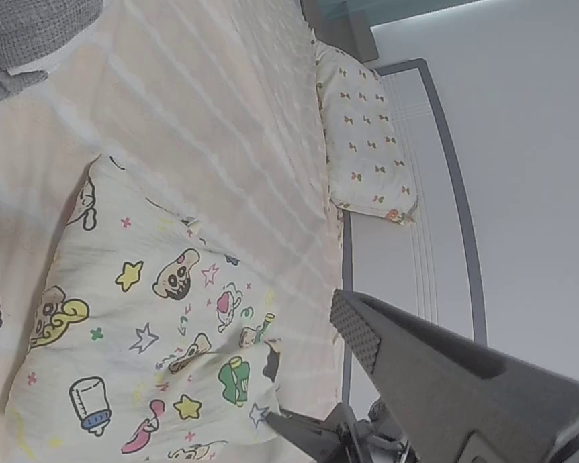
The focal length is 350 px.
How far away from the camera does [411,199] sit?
4.218 feet

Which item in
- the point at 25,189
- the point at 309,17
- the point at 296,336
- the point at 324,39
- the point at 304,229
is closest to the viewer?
the point at 25,189

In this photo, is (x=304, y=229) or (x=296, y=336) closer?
(x=296, y=336)

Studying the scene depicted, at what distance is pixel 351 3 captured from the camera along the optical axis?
1.546 m

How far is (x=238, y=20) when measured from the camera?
535mm

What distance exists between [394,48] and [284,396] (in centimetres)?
161.4

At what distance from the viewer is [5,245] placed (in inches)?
6.23

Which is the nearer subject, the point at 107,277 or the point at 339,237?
the point at 107,277

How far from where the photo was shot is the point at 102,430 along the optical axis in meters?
0.170

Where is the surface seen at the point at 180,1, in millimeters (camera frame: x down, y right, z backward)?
(-280, -120, -351)

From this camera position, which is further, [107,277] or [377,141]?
[377,141]

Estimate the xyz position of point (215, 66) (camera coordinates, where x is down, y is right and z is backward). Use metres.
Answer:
(-0.222, -0.091, -0.430)

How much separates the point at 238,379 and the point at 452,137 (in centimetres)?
135.2

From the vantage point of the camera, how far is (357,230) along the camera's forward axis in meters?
1.370

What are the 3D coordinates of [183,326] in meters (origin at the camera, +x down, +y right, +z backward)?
(0.077, -0.078, -0.270)

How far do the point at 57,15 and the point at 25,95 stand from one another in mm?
71

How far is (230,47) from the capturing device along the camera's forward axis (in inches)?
18.80

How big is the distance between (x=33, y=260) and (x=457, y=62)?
1.779m

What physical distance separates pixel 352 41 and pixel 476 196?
89.8 cm

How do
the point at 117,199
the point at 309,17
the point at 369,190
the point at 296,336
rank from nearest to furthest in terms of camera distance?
the point at 117,199 → the point at 296,336 → the point at 369,190 → the point at 309,17

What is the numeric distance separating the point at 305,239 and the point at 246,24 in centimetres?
46.1

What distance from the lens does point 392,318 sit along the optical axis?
8.7 cm

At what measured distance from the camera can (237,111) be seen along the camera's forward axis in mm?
486
